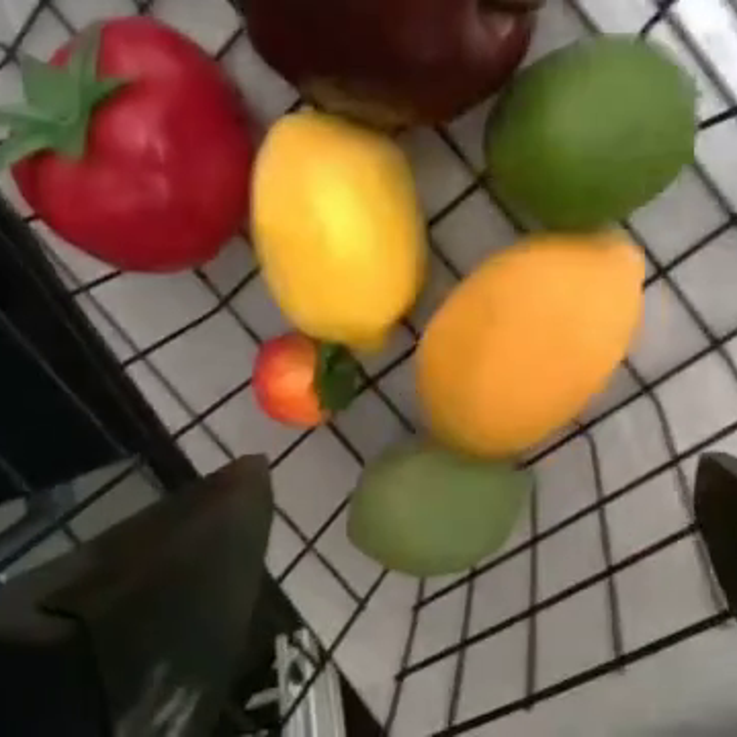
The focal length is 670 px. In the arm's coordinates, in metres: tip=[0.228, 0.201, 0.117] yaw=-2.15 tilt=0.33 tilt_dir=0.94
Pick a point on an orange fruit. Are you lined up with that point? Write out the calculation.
Orange fruit: at (529, 338)
Spot straight below the gripper: (554, 360)
Error right in the picture: about -0.006 m
Error up in the picture: about 0.006 m
Picture right, in the arm's axes = (cos(yaw), sin(yaw)) = (cos(-2.15), sin(-2.15)) = (-0.547, -0.837)
Picture up, in the arm's axes = (-sin(yaw), cos(yaw)) = (0.837, -0.547)
Move = error right * picture right + error up * picture up = -0.006 * (-0.547, -0.837) + 0.006 * (0.837, -0.547) = (0.008, 0.002) m
New position = tip + move = (0.228, 0.201) + (0.008, 0.002) = (0.236, 0.203) m
Length of the move = sqrt(0.008^2 + 0.002^2) = 0.008 m
Lined up (within 0.02 m)? 0.008 < 0.02, so yes
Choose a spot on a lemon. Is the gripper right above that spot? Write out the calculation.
Lemon: at (338, 222)
Spot straight below the gripper: (554, 360)
Error right in the picture: about -0.060 m
Error up in the picture: about 0.032 m
Picture right, in the arm's axes = (cos(yaw), sin(yaw)) = (cos(-2.15), sin(-2.15)) = (-0.547, -0.837)
Picture up, in the arm's axes = (-sin(yaw), cos(yaw)) = (0.837, -0.547)
Move = error right * picture right + error up * picture up = -0.060 * (-0.547, -0.837) + 0.032 * (0.837, -0.547) = (0.060, 0.033) m
New position = tip + move = (0.228, 0.201) + (0.060, 0.033) = (0.288, 0.234) m
Length of the move = sqrt(0.060^2 + 0.033^2) = 0.068 m
Lined up (within 0.02 m)? 0.068 >= 0.02, so no
